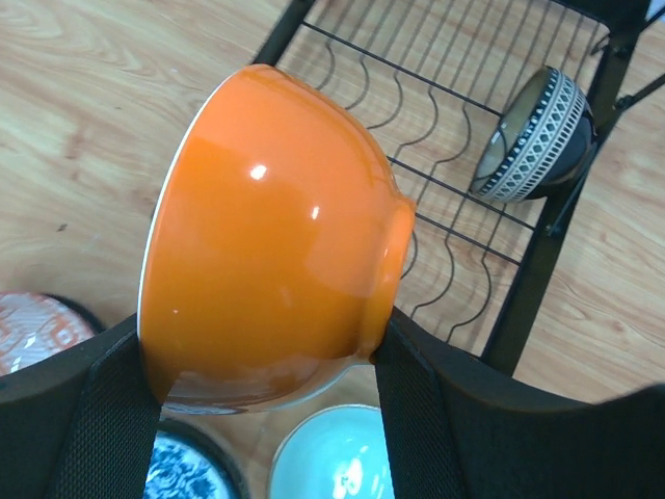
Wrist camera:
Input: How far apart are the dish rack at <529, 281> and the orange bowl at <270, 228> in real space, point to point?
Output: 0.314 metres
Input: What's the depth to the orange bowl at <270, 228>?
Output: 0.100 metres
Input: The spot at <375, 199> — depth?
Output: 0.117 metres
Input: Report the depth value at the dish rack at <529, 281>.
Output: 0.365 metres
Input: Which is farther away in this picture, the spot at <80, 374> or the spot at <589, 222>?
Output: The spot at <589, 222>
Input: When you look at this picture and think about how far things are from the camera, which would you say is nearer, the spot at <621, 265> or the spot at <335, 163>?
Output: The spot at <335, 163>
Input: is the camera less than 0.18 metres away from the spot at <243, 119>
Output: Yes
